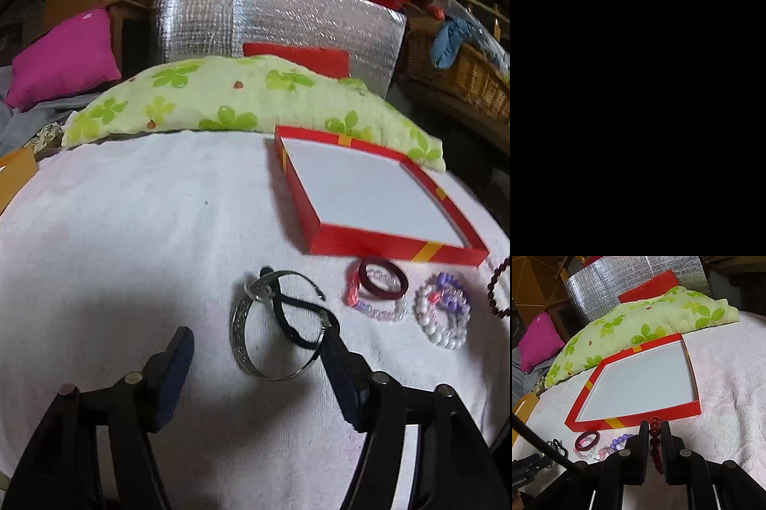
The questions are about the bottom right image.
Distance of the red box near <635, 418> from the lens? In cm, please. 22.0 cm
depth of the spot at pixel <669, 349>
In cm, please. 38.9 cm
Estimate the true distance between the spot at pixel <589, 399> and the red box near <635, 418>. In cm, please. 18.9 cm
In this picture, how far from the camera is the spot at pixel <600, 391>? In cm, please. 37.0 cm
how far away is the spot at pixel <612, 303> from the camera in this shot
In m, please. 0.982 m
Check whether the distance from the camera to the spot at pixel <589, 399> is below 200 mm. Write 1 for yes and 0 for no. 0
